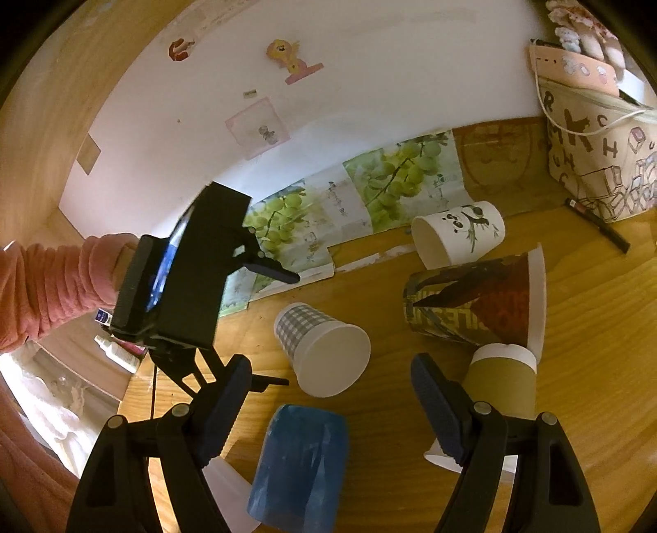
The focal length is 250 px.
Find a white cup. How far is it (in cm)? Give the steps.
Location: (327, 352)
Endpoints: (301, 387), (332, 317)
Apparent span = sqrt((332 - 301)^2 + (387 - 317)^2) = 77 px
Physical span ≈ 6.4 cm
Depth = focal length * physical span / apparent span = 250 * 6.4 / 77 = 20.8 cm
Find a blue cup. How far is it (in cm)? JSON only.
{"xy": [297, 484], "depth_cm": 13.3}
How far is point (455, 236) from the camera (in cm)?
20.2
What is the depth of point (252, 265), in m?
0.23
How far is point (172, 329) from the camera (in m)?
0.10
